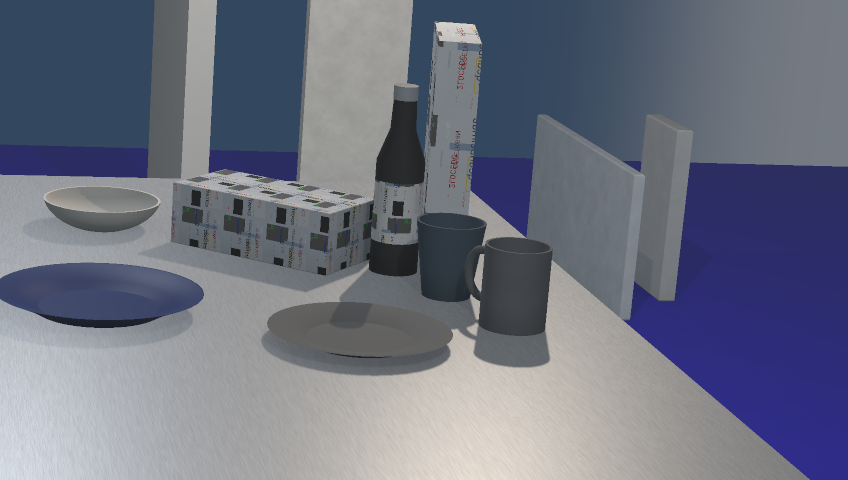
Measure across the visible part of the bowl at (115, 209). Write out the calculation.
True size: about 13.6 cm
Endpoints: (48, 209), (157, 209)
Size in pixels = 157 - 48 = 109 px
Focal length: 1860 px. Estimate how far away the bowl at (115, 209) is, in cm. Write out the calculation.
Distance from the camera = focal length * true size / size in pixels = 1860 * 13.6 / 109 = 232.1 cm
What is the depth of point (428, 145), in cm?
245.5
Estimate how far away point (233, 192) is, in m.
2.297
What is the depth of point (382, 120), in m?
5.435
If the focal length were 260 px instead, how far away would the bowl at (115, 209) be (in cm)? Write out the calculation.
Distance from the camera = focal length * true size / size in pixels = 260 * 13.6 / 109 = 32.4 cm
